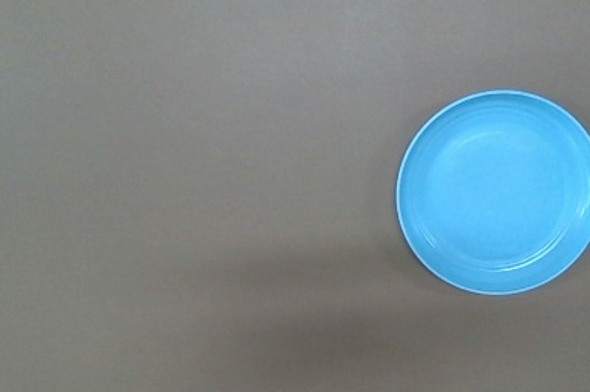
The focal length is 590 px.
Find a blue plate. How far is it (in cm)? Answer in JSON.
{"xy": [501, 177], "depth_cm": 57.4}
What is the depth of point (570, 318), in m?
0.599
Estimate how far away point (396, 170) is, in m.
0.581
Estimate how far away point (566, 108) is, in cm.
57.0
